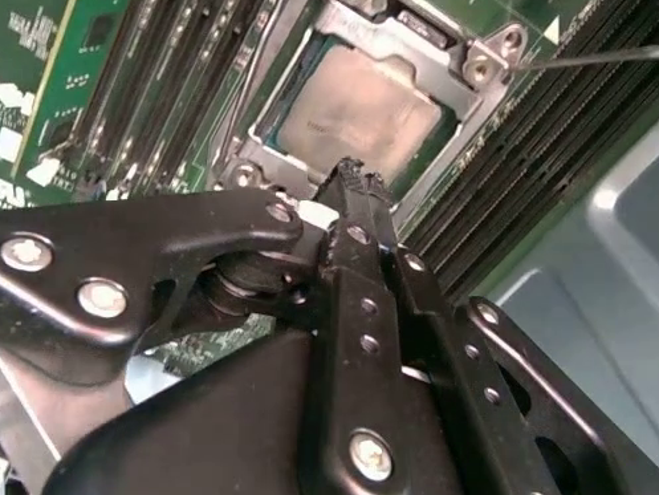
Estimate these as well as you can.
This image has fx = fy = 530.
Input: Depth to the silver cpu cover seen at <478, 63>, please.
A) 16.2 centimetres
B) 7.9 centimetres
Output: A
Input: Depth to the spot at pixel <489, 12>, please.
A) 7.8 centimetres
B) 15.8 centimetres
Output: B
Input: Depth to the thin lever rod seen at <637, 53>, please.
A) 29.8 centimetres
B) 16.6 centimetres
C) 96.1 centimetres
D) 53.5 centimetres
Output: B
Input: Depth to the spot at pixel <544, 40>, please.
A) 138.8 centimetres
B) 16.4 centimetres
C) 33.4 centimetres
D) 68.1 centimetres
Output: B
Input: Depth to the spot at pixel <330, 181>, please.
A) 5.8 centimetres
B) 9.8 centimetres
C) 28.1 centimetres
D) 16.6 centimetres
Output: D
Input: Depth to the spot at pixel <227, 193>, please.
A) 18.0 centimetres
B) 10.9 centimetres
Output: B
